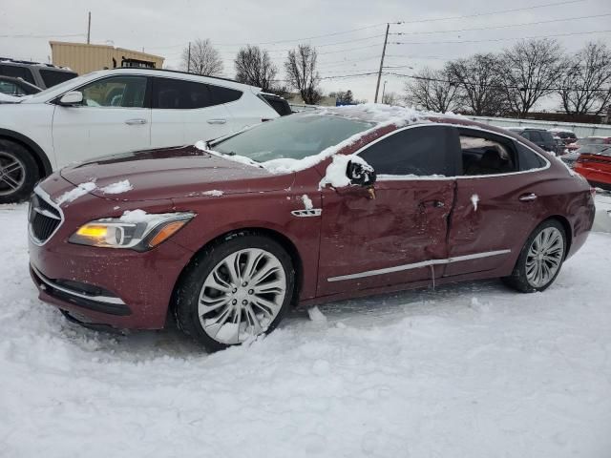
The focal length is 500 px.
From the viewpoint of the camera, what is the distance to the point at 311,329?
337 centimetres

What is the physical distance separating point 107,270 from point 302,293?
1.20 meters

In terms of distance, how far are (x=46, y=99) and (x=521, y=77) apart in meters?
69.9

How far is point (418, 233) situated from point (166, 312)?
1.82 metres

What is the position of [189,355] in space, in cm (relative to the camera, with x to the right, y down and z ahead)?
(-68, 75, 293)

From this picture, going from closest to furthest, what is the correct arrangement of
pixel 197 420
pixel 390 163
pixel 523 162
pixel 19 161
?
1. pixel 197 420
2. pixel 390 163
3. pixel 523 162
4. pixel 19 161

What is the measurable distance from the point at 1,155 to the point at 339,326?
174 inches

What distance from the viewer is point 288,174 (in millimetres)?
3086

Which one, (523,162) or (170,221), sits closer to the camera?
(170,221)

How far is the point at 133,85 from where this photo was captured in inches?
244

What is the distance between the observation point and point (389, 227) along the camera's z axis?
11.2ft

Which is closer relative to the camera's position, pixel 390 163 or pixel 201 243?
pixel 201 243

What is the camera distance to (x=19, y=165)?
561 centimetres

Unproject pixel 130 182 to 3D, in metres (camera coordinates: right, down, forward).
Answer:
(-1.00, -0.26, 2.83)

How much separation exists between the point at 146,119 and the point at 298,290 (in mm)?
3970

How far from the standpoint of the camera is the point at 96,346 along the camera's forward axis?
2.88 metres

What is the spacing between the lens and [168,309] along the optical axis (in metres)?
2.87

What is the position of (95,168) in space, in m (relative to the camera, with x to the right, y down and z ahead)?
(-1.35, -0.39, 3.20)

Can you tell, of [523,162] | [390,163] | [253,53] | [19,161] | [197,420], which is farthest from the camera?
[253,53]

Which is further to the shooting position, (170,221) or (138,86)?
(138,86)

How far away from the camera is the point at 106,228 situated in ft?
8.46

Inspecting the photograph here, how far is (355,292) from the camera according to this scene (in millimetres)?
3451

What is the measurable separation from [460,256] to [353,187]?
121 cm
